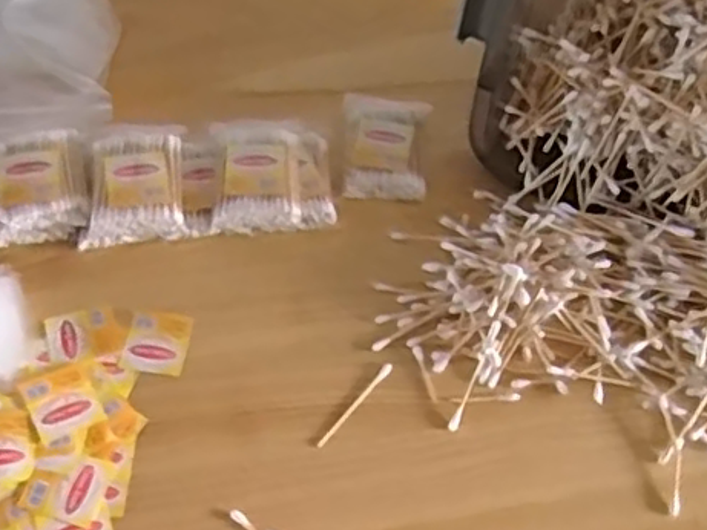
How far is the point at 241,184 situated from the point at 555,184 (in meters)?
0.217

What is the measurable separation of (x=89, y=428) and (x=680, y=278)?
38.2 cm

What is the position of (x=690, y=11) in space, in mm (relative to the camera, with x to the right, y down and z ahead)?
(222, -167, 570)

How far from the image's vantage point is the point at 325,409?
52.1cm

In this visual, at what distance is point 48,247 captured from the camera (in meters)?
0.569

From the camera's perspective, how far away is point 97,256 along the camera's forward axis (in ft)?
1.863

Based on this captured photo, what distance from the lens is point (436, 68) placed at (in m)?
0.690

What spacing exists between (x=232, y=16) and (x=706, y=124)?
368 mm

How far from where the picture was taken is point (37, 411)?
1.633ft

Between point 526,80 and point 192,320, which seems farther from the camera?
point 526,80

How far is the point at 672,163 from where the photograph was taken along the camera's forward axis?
577mm

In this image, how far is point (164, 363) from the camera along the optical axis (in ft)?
1.743

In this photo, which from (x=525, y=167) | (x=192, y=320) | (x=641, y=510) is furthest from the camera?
(x=525, y=167)

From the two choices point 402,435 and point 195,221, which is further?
point 195,221

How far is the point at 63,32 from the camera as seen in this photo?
2.007ft

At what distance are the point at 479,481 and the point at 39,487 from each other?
25.2cm

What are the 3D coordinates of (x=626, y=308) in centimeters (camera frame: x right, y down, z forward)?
(18.1, 2.9, 56.8)

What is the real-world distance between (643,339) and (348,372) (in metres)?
0.191

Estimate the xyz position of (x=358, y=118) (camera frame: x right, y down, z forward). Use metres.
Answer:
(0.003, -0.108, 0.635)

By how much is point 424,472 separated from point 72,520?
0.201m

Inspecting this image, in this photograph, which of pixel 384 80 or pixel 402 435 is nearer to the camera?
pixel 402 435

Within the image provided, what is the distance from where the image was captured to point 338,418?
0.518 meters

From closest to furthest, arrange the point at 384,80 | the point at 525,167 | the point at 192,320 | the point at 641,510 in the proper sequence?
the point at 641,510 < the point at 192,320 < the point at 525,167 < the point at 384,80
